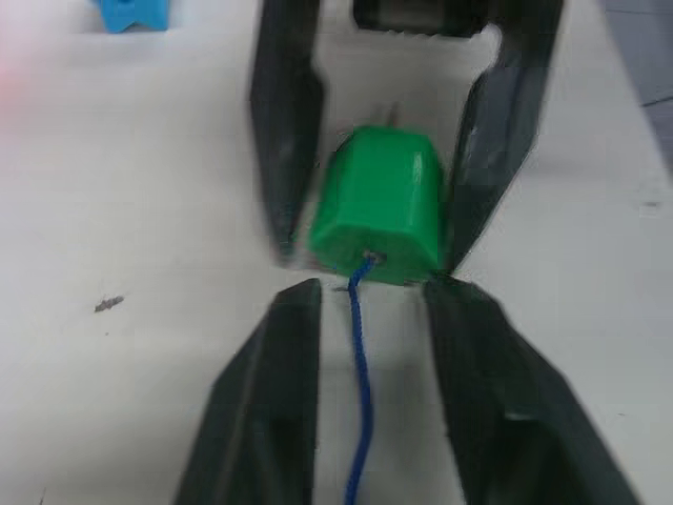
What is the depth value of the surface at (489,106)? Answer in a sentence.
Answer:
Looking through the camera, the surface at (489,106) is about 3.5 inches away.
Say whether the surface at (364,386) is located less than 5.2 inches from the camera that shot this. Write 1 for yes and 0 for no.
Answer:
1
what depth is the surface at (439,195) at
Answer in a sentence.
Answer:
Relative to the camera, the surface at (439,195) sits at a depth of 4.0 inches.
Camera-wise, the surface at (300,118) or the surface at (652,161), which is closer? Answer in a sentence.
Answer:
In the comparison between the surface at (300,118) and the surface at (652,161), the closer to the camera is the surface at (300,118).
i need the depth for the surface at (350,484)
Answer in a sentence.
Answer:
The depth of the surface at (350,484) is 3.4 inches.
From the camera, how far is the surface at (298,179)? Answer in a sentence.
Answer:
The camera sees the surface at (298,179) at a depth of 4.0 inches.
